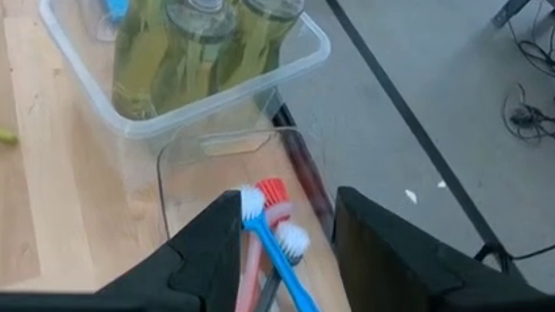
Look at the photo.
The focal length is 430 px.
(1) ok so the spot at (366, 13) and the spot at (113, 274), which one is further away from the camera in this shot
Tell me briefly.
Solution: The spot at (366, 13), by depth.
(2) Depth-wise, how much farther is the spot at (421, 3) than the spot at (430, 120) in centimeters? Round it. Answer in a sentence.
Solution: My estimate is 55 centimetres.
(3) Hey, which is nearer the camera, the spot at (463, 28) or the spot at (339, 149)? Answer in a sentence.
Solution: The closer one is the spot at (339, 149).
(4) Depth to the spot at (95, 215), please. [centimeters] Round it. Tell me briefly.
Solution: Looks like 44 centimetres.
